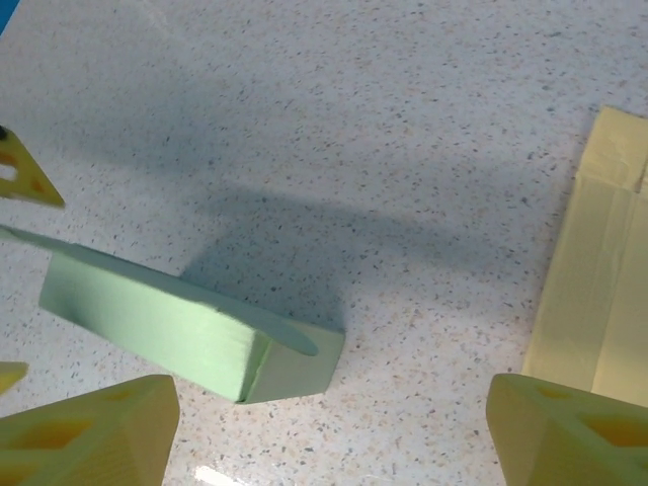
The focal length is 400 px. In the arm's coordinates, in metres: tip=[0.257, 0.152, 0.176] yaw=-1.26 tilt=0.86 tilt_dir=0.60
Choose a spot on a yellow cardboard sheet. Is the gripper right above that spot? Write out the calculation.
Yellow cardboard sheet: pixel (588, 346)
Spot straight below the gripper: (418, 391)
Gap right in the image ≈ 0.094 m
Gap up in the image ≈ 0.021 m
Image right, in the arm's axes = (cos(yaw), sin(yaw)) = (cos(-1.26), sin(-1.26)) = (0.306, -0.952)
Image up, in the arm's axes = (-sin(yaw), cos(yaw)) = (0.952, 0.306)
Move = gap right × image right + gap up × image up = 0.094 × (0.306, -0.952) + 0.021 × (0.952, 0.306) = (0.049, -0.083) m
Goal = tip + move = (0.257, 0.152) + (0.049, -0.083) = (0.306, 0.069) m
Length of the move = √(0.049² + (-0.083)²) = 0.096 m
Lined up (within 0.02 m)? 0.096 ≥ 0.02, so no
